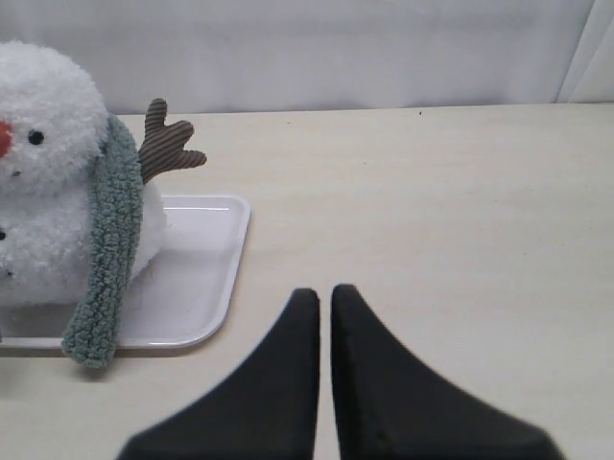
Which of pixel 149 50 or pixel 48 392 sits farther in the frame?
pixel 149 50

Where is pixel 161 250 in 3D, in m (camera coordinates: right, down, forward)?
(-0.133, 0.036, 0.437)

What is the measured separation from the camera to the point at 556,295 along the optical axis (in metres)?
0.385

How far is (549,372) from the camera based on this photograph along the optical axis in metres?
0.327

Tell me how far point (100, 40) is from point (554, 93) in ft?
2.109

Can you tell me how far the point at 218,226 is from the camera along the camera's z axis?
0.466m

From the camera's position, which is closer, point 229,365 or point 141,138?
point 229,365

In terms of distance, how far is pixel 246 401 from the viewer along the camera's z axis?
0.067m

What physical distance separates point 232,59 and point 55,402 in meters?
0.484

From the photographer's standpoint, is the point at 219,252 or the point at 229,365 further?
the point at 219,252

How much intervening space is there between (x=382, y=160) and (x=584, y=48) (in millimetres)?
343

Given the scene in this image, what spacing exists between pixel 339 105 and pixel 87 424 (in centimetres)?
53.2

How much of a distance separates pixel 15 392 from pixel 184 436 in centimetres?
33.2

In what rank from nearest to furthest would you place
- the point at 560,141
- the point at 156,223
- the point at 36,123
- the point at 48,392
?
the point at 36,123 → the point at 48,392 → the point at 156,223 → the point at 560,141

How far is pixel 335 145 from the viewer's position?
609mm

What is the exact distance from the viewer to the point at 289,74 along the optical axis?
67.2 centimetres

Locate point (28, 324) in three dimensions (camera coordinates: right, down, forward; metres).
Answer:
(-0.211, 0.086, 0.363)

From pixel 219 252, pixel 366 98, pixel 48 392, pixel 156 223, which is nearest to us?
pixel 48 392

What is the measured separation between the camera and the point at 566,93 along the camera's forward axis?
698mm

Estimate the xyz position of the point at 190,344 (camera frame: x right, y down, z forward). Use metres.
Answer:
(-0.084, 0.097, 0.344)

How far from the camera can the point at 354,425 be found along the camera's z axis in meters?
0.069

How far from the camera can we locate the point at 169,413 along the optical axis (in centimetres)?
30.5

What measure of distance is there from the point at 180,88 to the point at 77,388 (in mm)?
466
